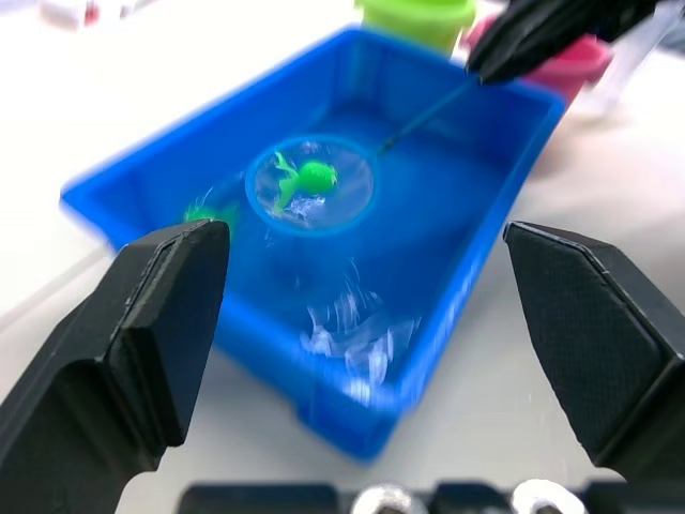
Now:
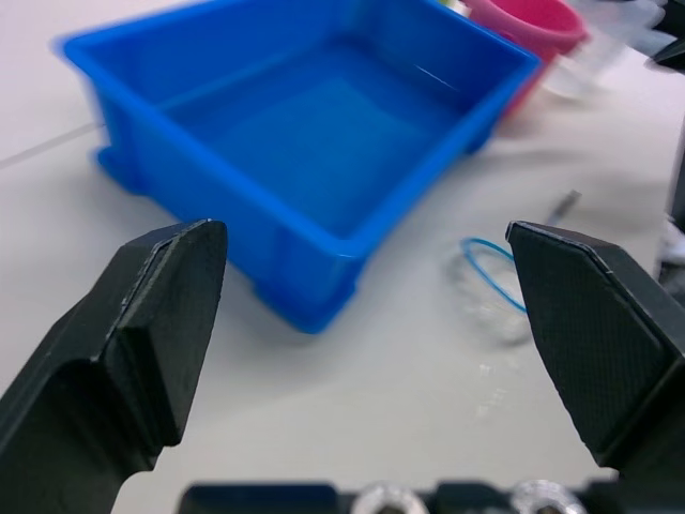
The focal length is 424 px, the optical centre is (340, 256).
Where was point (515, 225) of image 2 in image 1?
on the gripper
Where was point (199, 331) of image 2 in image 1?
on the gripper
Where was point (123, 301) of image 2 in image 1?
on the gripper
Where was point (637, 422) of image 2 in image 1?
on the gripper
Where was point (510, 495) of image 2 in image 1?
on the gripper
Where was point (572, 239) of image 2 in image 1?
on the gripper
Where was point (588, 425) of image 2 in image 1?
on the gripper
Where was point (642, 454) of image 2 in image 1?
on the gripper
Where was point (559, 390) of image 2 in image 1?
on the gripper
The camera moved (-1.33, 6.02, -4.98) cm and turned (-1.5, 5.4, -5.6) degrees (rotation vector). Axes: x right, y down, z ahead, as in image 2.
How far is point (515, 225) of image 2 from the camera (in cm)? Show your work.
Match in image 1: it moves with the camera, so can't triangulate
Depth by eye ≈ 9.6 cm
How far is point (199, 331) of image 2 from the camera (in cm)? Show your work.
Match in image 1: it moves with the camera, so can't triangulate
Depth by eye ≈ 8.0 cm
